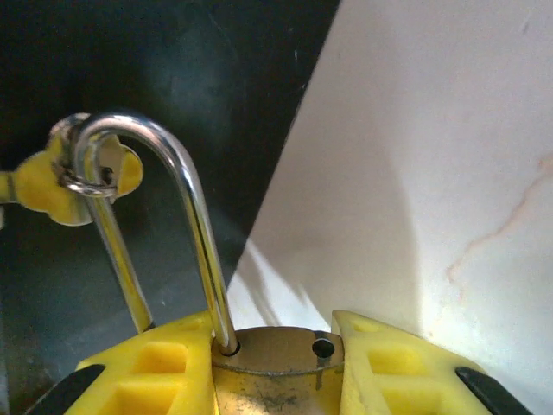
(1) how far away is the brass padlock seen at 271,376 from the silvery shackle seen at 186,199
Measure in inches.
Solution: Around 1.6 in.
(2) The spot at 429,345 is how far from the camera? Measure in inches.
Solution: Around 2.9 in.
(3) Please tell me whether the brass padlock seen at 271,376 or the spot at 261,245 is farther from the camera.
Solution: The spot at 261,245.
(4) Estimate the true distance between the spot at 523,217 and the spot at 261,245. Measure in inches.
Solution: Around 2.9 in.
